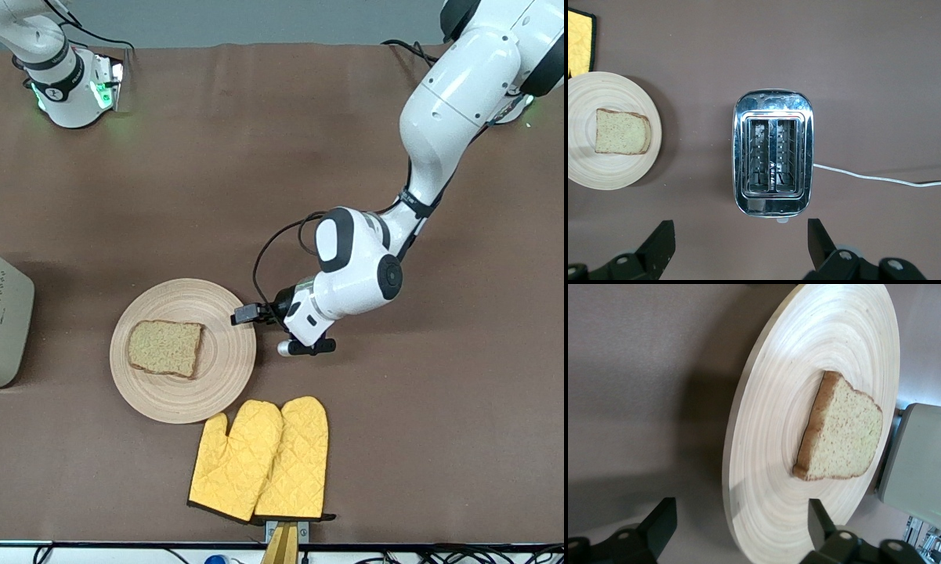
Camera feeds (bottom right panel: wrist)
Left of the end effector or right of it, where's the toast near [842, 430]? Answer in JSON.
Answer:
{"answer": "right"}
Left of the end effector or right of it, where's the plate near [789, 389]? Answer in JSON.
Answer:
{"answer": "right"}
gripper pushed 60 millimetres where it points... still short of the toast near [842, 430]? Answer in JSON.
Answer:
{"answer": true}
